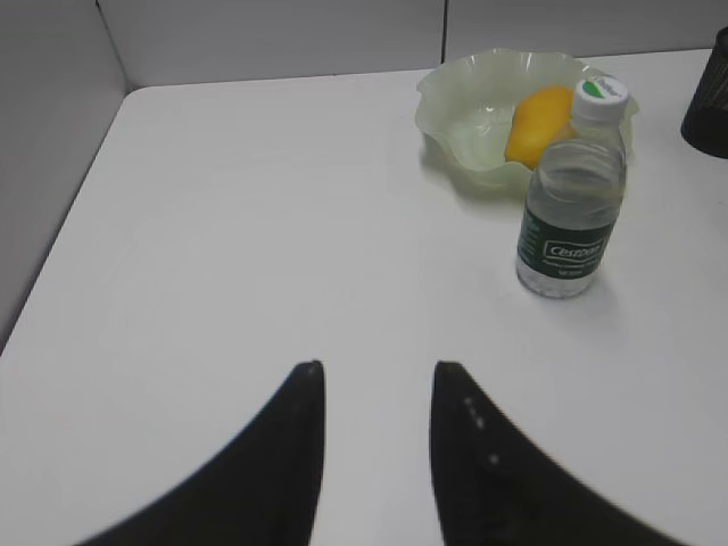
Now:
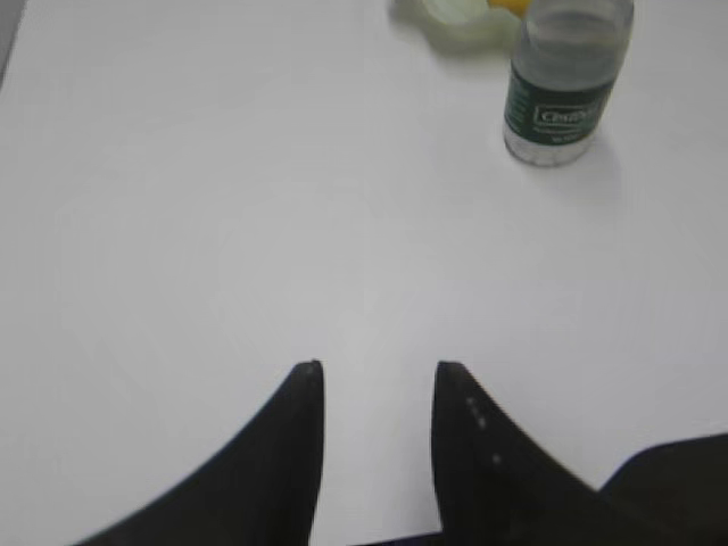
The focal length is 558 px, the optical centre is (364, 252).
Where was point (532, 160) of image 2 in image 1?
[541, 291]
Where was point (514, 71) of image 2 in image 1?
[527, 210]
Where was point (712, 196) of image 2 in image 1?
[703, 338]
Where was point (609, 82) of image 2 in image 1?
[608, 226]
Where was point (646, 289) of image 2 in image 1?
[645, 415]
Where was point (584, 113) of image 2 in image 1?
[587, 251]
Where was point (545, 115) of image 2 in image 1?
[553, 249]
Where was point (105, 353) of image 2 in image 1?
[134, 422]
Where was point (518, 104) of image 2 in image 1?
[529, 238]
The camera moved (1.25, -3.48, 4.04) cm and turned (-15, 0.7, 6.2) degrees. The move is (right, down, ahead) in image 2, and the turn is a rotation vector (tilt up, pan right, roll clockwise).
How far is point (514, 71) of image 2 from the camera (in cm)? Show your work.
In image 1: (527, 210)
Lens distortion: small
Corrected for the turn = (527, 210) rotated by (15, -0.7, -6.2) degrees = (515, 39)
Disparity in y = 39 - 71 = -32 px
Pixels from centre = 39 - 252 = -213 px
Depth = (focal length · move down - pixels from centre · move ahead) / disparity = (558 · (-3.48) - (-213) · 4.04) / (-32) = (-1941.84 - (-860.52)) / (-32) = -1081.32 / (-32) = 33.8 cm
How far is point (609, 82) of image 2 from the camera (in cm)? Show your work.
In image 1: (608, 226)
Lens distortion: small
Corrected for the turn = (608, 226) rotated by (15, -0.7, -6.2) degrees = (600, 47)
Disparity in y = 47 - 82 = -35 px
Pixels from centre = 47 - 252 = -205 px
Depth = (focal length · move down - pixels from centre · move ahead) / disparity = (558 · (-3.48) - (-205) · 4.04) / (-35) = (-1941.84 - (-828.2)) / (-35) = -1113.64 / (-35) = 31.8 cm
